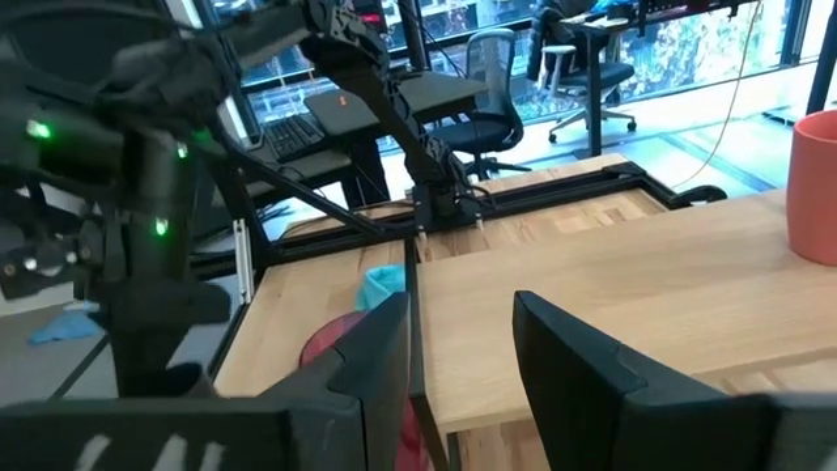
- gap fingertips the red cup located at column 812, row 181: 34.6 centimeters.
